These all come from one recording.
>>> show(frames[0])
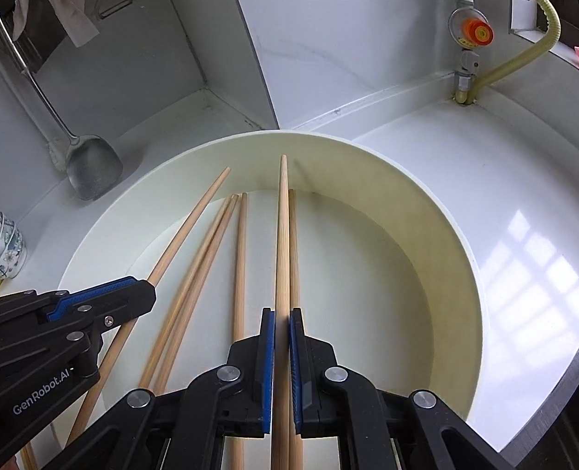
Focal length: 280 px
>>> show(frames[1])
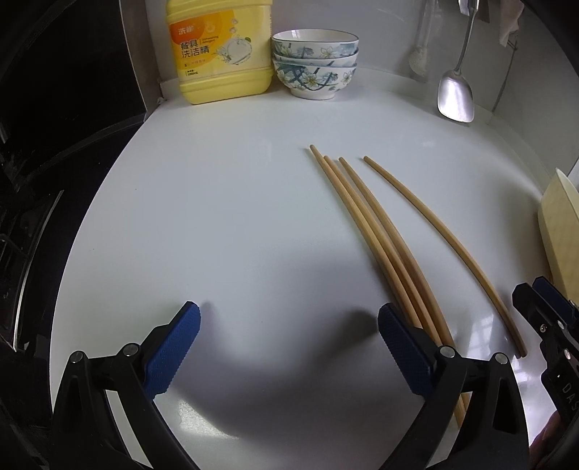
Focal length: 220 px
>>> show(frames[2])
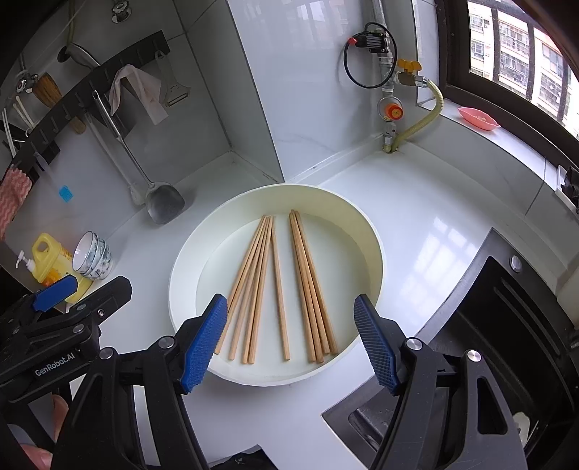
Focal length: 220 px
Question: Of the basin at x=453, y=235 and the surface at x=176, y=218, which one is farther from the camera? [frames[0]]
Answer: the surface at x=176, y=218

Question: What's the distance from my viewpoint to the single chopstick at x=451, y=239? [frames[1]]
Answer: approximately 14.2 centimeters

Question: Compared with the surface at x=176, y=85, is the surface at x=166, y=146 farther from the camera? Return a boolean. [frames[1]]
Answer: false

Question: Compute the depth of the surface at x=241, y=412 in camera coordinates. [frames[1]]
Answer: approximately 8.7 centimeters

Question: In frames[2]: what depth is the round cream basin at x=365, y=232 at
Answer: approximately 28.5 centimeters

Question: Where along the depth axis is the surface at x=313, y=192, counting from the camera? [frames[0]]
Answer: approximately 24.1 centimeters

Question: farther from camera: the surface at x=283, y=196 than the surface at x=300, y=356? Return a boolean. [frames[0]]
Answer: true

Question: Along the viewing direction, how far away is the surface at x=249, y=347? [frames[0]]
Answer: approximately 9.3 centimeters

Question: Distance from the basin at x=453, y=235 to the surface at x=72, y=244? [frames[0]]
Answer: approximately 45.7 centimeters

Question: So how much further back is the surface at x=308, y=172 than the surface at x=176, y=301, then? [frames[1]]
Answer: approximately 5.9 centimeters

